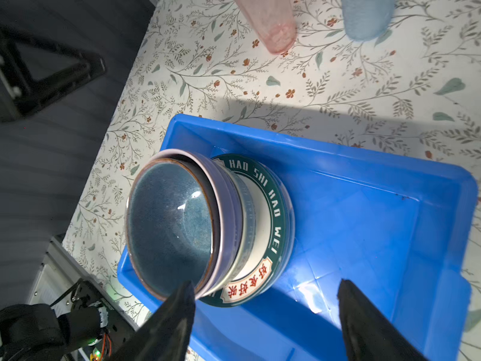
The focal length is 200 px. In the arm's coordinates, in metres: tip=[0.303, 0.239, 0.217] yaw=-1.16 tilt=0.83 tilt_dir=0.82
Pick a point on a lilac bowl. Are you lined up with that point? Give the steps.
Lilac bowl: pixel (231, 203)
Where the gripper would land if lowered vertically: (325, 255)
Offset right in the image ≈ -0.071 m
Offset up in the image ≈ 0.053 m
Image right, in the arm's axes = (cos(yaw), sin(yaw)) = (cos(-1.16), sin(-1.16)) = (0.399, -0.917)
Image up, in the arm's axes = (-sin(yaw), cos(yaw)) = (0.917, 0.399)
Move = offset right × image right + offset up × image up = -0.071 × (0.399, -0.917) + 0.053 × (0.917, 0.399) = (0.020, 0.086) m
New position = tip + move = (0.303, 0.239) + (0.020, 0.086) = (0.323, 0.325) m
Distance to move = √(0.020² + 0.086²) = 0.088 m
Lined up (within 0.02 m)? 0.088 ≥ 0.02, so no
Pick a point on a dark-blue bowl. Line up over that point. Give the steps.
Dark-blue bowl: pixel (171, 219)
Where the gripper would land if lowered vertically: (325, 255)
Offset right in the image ≈ -0.193 m
Offset up in the image ≈ 0.046 m
Image right, in the arm's axes = (cos(yaw), sin(yaw)) = (cos(-1.16), sin(-1.16)) = (0.399, -0.917)
Image up, in the arm's axes = (-sin(yaw), cos(yaw)) = (0.917, 0.399)
Move = offset right × image right + offset up × image up = -0.193 × (0.399, -0.917) + 0.046 × (0.917, 0.399) = (-0.035, 0.195) m
New position = tip + move = (0.303, 0.239) + (-0.035, 0.195) = (0.268, 0.434) m
Distance to move = √((-0.035)² + 0.195²) = 0.198 m
Lined up before the move (within 0.02 m)? 0.198 ≥ 0.02, so no
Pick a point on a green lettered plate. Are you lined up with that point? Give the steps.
Green lettered plate: pixel (277, 212)
Where the gripper would land if lowered vertically: (325, 255)
Offset right in the image ≈ -0.053 m
Offset up in the image ≈ 0.051 m
Image right, in the arm's axes = (cos(yaw), sin(yaw)) = (cos(-1.16), sin(-1.16)) = (0.399, -0.917)
Image up, in the arm's axes = (-sin(yaw), cos(yaw)) = (0.917, 0.399)
Move = offset right × image right + offset up × image up = -0.053 × (0.399, -0.917) + 0.051 × (0.917, 0.399) = (0.026, 0.069) m
New position = tip + move = (0.303, 0.239) + (0.026, 0.069) = (0.329, 0.308) m
Distance to move = √(0.026² + 0.069²) = 0.074 m
Lined up (within 0.02 m)? 0.074 ≥ 0.02, so no
